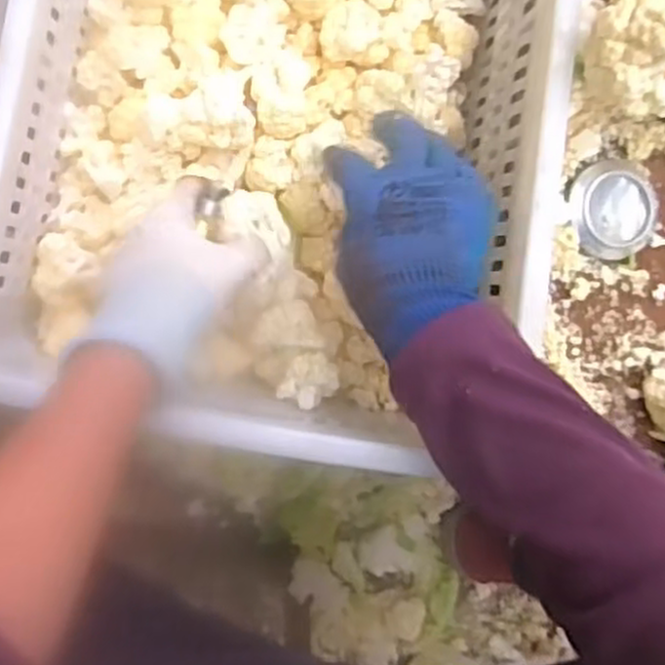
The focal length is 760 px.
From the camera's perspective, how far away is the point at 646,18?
1.361ft

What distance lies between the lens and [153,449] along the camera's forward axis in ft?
2.35

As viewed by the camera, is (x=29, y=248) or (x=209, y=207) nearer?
(x=209, y=207)

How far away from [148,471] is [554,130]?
472 mm

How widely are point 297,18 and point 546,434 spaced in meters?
0.40

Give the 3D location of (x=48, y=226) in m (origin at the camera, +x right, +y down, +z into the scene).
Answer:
(-0.215, -0.079, 0.547)

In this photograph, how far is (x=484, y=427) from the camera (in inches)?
15.75

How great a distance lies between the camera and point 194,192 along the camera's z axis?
0.48 meters

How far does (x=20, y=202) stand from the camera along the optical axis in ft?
1.61

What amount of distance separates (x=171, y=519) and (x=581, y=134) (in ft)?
1.63

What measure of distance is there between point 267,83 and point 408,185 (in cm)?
17.4

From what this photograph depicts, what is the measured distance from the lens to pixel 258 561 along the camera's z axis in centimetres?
76.6

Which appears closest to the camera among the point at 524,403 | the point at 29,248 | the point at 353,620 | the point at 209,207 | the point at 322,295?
the point at 524,403

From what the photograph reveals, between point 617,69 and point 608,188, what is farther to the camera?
point 608,188

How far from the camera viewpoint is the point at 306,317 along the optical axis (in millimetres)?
562

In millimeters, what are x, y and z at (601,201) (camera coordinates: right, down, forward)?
(170, -86, 497)

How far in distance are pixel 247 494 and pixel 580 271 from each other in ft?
1.25

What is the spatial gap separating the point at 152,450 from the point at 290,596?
180 mm

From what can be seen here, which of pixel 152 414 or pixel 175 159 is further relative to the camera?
pixel 175 159

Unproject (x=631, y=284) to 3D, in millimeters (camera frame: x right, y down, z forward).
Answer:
(192, -35, 517)

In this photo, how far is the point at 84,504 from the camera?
34.9 cm

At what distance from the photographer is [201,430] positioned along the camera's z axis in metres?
0.44

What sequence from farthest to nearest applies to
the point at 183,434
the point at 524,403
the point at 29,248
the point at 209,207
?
1. the point at 29,248
2. the point at 209,207
3. the point at 183,434
4. the point at 524,403
